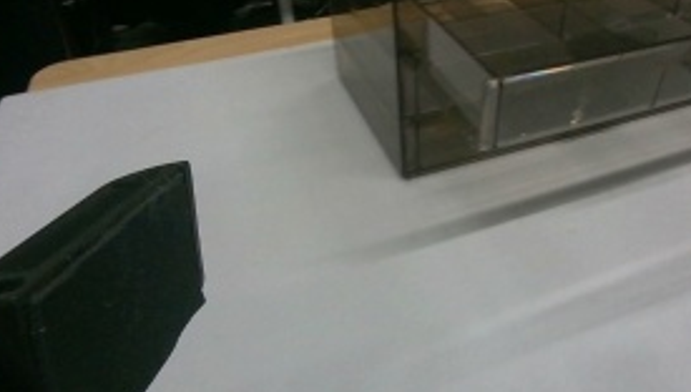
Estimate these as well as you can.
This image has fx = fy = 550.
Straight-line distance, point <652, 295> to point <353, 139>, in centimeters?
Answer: Roughly 18 cm.
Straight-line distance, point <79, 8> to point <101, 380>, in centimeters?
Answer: Roughly 176 cm.
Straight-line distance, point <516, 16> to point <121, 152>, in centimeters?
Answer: Roughly 23 cm.
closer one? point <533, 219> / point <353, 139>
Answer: Point <533, 219>.
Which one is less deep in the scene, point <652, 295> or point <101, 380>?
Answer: Point <101, 380>.
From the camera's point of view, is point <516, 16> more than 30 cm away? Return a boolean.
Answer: False
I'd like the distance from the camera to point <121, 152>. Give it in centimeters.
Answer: Roughly 33 cm.
